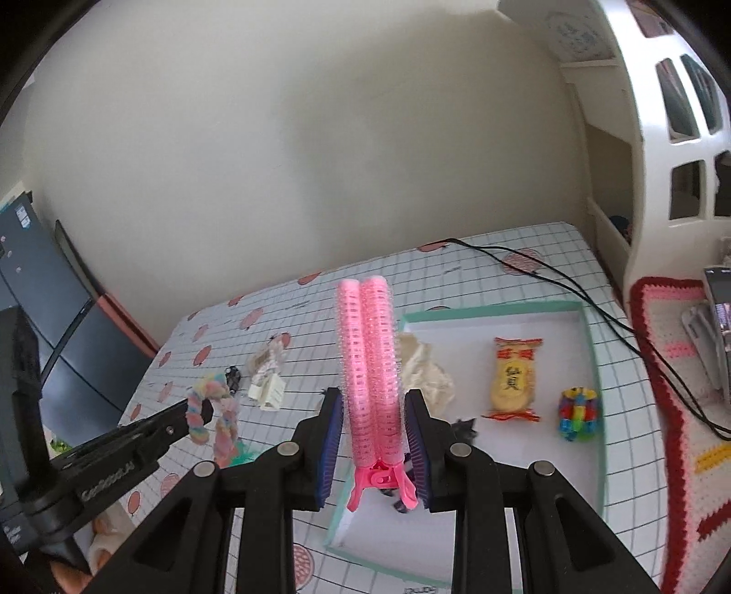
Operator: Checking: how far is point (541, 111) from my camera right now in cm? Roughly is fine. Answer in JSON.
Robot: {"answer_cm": 32}
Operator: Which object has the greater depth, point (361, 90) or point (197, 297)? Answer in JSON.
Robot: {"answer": "point (197, 297)"}
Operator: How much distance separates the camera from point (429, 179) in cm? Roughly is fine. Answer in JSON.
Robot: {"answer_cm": 50}
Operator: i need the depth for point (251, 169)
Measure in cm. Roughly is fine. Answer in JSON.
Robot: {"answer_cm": 55}
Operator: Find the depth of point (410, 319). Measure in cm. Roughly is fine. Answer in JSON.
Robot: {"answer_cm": 36}
